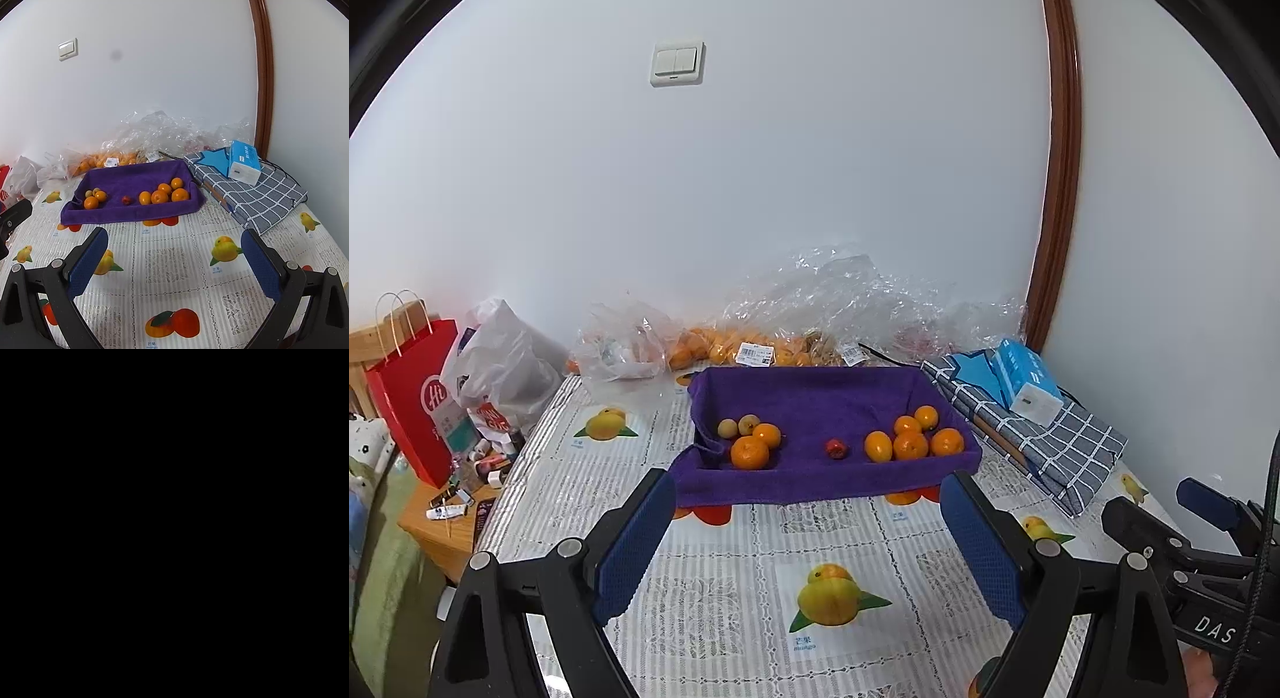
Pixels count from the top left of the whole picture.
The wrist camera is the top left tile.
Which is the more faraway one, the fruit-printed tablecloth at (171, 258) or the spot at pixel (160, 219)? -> spot at pixel (160, 219)
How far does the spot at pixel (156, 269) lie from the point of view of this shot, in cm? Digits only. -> 26.0
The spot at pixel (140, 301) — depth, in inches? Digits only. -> 8.2
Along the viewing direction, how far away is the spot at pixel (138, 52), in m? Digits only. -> 0.489
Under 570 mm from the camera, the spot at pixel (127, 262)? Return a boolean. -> True
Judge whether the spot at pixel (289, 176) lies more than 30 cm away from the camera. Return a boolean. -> True
